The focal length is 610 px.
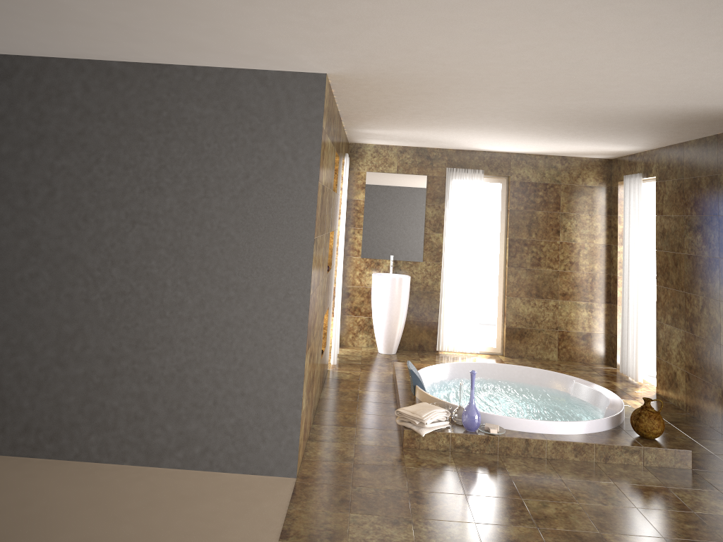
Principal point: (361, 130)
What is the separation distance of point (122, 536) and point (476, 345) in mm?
5227

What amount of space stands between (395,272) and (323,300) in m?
2.66

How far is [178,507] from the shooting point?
10.6ft

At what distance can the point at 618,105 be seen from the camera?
14.5ft

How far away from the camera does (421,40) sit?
314cm

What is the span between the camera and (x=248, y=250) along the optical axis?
3.87 m

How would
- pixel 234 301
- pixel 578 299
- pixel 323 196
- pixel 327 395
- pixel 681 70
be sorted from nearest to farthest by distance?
1. pixel 681 70
2. pixel 234 301
3. pixel 323 196
4. pixel 327 395
5. pixel 578 299

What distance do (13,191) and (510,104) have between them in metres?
3.51

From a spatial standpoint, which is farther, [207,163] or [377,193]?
[377,193]

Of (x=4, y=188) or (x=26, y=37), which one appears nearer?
(x=26, y=37)

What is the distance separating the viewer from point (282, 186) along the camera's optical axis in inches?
154

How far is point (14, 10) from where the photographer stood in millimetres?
3074

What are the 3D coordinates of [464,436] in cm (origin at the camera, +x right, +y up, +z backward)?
(72, -214, -427)

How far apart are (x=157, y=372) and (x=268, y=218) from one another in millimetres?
1157

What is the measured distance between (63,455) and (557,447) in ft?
10.6

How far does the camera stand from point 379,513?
3.30 metres

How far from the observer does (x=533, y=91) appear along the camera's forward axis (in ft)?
13.6

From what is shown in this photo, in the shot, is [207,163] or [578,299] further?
[578,299]

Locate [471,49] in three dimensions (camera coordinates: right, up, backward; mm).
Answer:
(585, 433, -3231)

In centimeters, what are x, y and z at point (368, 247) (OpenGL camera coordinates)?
(8, -145, -761)

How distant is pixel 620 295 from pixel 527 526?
4590mm

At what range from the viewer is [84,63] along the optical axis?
13.3 ft

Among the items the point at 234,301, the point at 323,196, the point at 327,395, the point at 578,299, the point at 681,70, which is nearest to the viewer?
the point at 681,70
